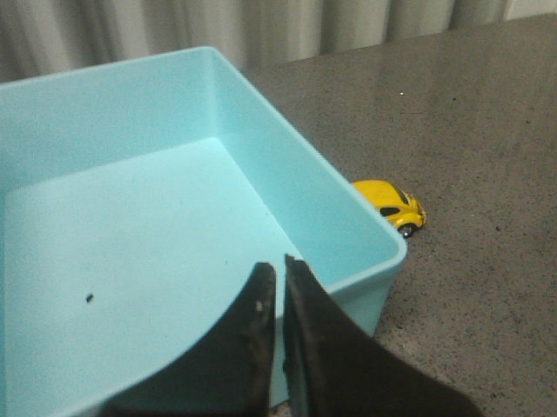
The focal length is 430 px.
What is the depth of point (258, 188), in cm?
39.6
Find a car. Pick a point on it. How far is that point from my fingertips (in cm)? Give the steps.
Where the fingertips would meet: pixel (277, 312), depth ≈ 11.6 cm
Car: pixel (390, 205), depth ≈ 34.9 cm
Forward = object depth - fingertip depth = 34.9 - 11.6 = 23.3 cm
Right of the fingertips ≈ 9.1 cm
Down from the fingertips ≈ -2.1 cm
Distance = √(forward² + right² + down²) = √(23.3² + 9.1² + (-2.1)²) = 25.1 cm
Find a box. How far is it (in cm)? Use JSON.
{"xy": [130, 226], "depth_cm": 37.7}
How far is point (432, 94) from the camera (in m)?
0.569
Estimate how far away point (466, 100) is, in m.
0.555
